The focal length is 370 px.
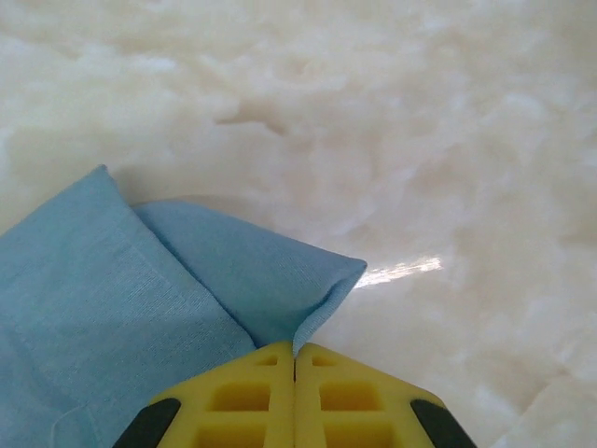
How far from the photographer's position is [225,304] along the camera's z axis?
0.121 metres

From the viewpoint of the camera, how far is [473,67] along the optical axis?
16.9cm

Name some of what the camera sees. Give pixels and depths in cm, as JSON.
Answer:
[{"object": "blue cloth", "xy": [280, 289], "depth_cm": 12.1}]

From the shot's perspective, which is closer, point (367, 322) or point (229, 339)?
point (229, 339)

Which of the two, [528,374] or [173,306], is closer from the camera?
[173,306]

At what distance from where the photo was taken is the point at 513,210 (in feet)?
0.552

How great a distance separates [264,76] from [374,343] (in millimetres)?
119

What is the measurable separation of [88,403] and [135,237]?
5.2 centimetres

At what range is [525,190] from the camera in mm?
170

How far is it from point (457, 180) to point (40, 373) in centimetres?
17.2

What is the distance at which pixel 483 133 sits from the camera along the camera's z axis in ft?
0.551

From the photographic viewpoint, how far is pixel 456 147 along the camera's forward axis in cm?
16.5

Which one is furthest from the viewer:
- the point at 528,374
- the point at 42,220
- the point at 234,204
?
the point at 528,374

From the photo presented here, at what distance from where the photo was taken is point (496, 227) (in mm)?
166

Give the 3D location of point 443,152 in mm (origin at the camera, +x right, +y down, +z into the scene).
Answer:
(67, -33, 163)

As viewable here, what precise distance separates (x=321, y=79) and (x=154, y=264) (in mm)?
100

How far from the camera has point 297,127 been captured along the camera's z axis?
0.151 meters

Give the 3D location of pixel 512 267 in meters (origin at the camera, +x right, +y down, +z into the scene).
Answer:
(0.101, 0.018, 0.166)
